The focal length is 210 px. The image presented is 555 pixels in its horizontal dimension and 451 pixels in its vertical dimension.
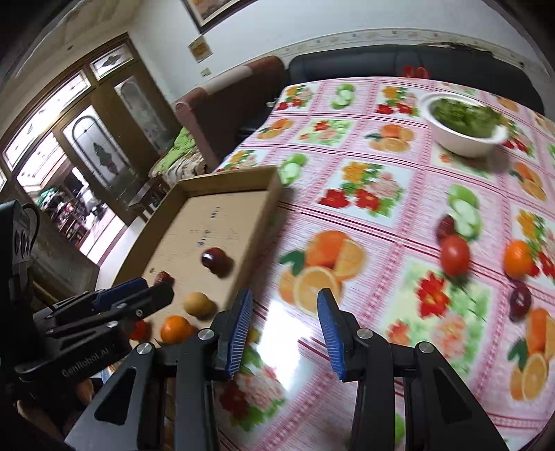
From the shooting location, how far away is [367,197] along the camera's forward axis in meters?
0.227

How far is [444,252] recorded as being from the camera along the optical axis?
0.444 feet

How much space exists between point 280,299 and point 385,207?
14.5 cm

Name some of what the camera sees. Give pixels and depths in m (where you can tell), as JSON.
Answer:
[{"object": "dark fruit", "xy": [520, 300]}, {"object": "tomato", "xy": [455, 256], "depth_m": 0.126}, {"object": "patterned tablecloth", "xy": [382, 215], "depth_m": 0.206}]

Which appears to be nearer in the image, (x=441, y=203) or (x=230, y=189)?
(x=441, y=203)

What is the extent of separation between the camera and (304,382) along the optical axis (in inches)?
5.39

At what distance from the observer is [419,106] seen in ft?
0.703

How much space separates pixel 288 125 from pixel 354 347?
1.440 feet

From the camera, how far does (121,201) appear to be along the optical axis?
230.9 centimetres

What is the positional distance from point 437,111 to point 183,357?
36.9cm

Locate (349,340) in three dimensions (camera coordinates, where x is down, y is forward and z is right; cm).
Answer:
(3.9, 7.2, 2.5)

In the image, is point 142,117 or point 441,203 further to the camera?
point 142,117

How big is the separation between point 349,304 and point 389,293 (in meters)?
0.036

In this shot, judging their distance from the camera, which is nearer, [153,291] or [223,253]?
[153,291]

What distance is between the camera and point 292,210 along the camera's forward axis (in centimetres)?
25.6

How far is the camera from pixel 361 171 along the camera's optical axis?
25.5 centimetres

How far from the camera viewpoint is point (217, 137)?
1.213 metres

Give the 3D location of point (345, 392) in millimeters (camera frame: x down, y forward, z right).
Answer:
(113, 122, 45)
